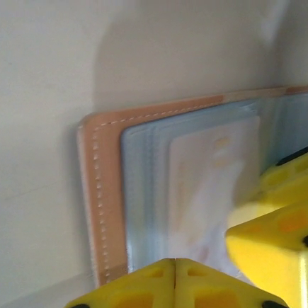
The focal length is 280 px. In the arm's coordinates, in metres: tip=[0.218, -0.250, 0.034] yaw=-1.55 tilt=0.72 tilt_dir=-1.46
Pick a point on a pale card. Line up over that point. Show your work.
Pale card: pixel (213, 184)
Going straight down, the gripper lands at: (150, 252)
Offset right in the image ≈ 0.032 m
Offset up in the image ≈ 0.018 m
Image right, in the arm's axes = (cos(yaw), sin(yaw)) = (cos(-1.55), sin(-1.55)) = (0.021, -1.000)
Image up, in the arm's axes = (-sin(yaw), cos(yaw)) = (1.000, 0.021)
Move = offset right × image right + offset up × image up = 0.032 × (0.021, -1.000) + 0.018 × (1.000, 0.021) = (0.019, -0.032) m
Goal = tip + move = (0.218, -0.250) + (0.019, -0.032) = (0.237, -0.282) m
Length of the move = √(0.019² + (-0.032)²) = 0.037 m
Lined up to begin with (within 0.02 m)? 0.037 ≥ 0.02, so no
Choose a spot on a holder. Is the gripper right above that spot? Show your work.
Holder: pixel (94, 199)
Going straight down, the gripper lands at: (150, 252)
Offset right in the image ≈ -0.018 m
Offset up in the image ≈ 0.029 m
Image right, in the arm's axes = (cos(yaw), sin(yaw)) = (cos(-1.55), sin(-1.55)) = (0.021, -1.000)
Image up, in the arm's axes = (-sin(yaw), cos(yaw)) = (1.000, 0.021)
Move = offset right × image right + offset up × image up = -0.018 × (0.021, -1.000) + 0.029 × (1.000, 0.021) = (0.029, 0.019) m
Goal = tip + move = (0.218, -0.250) + (0.029, 0.019) = (0.247, -0.231) m
Length of the move = √(0.029² + 0.019²) = 0.035 m
Lined up (within 0.02 m)? 0.035 ≥ 0.02, so no
